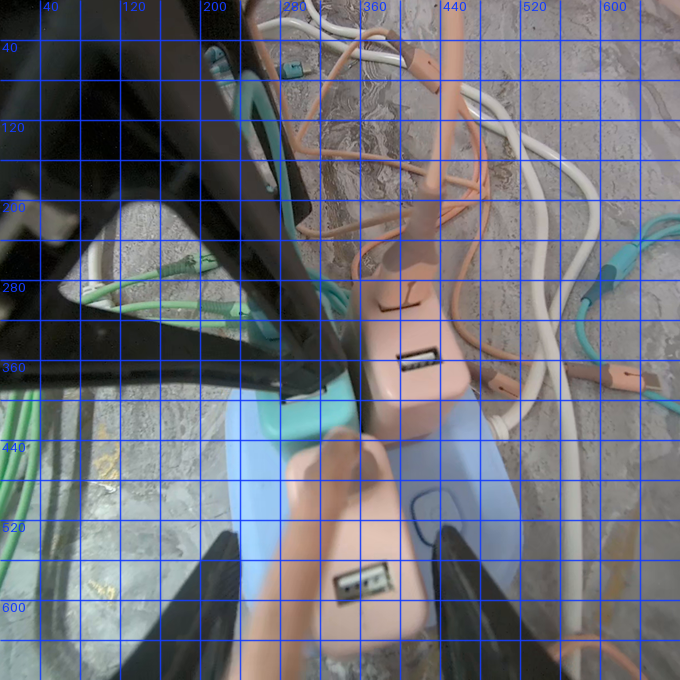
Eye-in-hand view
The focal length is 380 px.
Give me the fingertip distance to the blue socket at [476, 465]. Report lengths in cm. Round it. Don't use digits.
six centimetres
